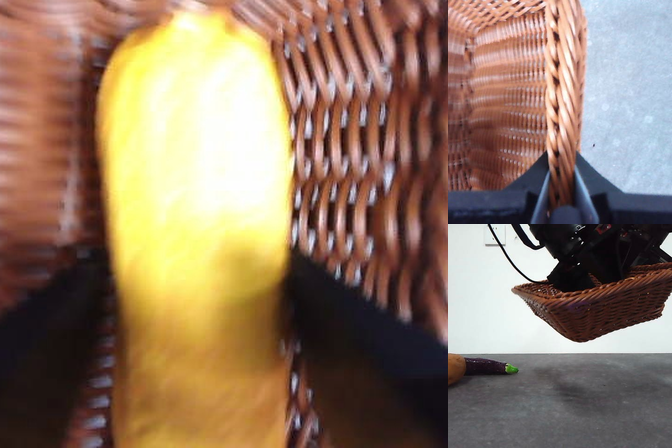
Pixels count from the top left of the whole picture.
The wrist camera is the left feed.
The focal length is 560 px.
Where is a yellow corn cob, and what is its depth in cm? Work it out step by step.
Position in the image: (197, 213)
Edge pixels: (107, 228), (288, 228)
Apparent span = 288 − 107 = 181 px
Real span ≈ 3.8 cm
Distance from the camera = focal length × real span / apparent span = 560 × 3.8 / 181 = 11.8 cm
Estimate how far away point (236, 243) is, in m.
0.113
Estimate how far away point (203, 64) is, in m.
0.114
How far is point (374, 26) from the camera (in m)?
0.146
